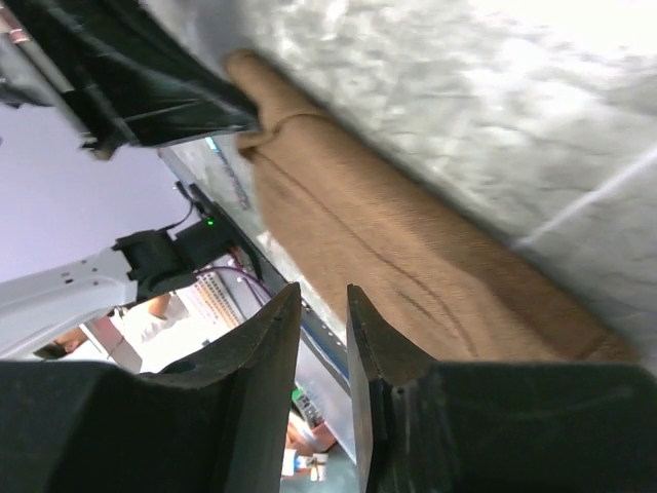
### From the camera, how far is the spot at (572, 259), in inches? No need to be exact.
Somewhere near 5 in.

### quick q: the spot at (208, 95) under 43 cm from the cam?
Yes.

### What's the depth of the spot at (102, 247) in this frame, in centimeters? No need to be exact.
Roughly 79 cm from the viewpoint.

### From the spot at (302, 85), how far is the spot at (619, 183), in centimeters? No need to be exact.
Estimated: 15 cm.

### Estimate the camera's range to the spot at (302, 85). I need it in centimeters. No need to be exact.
Somewhere near 20 cm.

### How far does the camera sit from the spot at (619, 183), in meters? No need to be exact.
That's 0.10 m.

